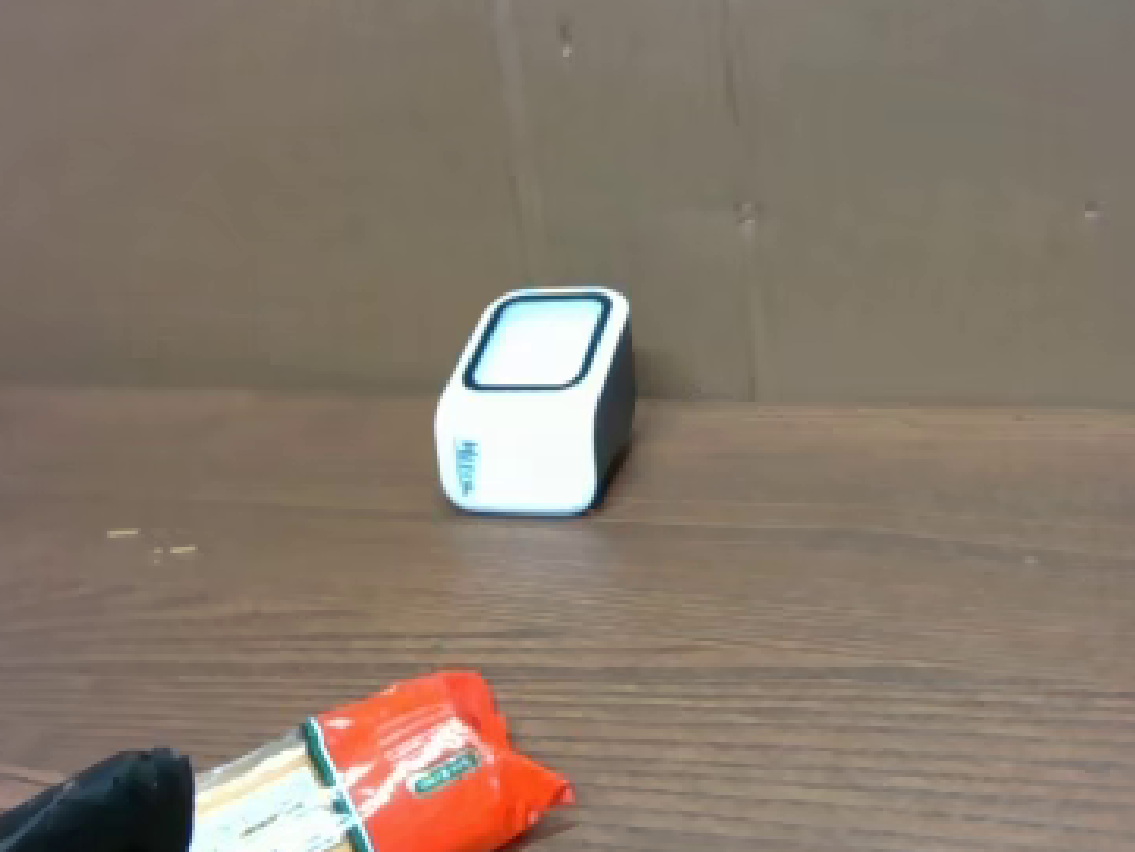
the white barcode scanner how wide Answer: 10.6 cm
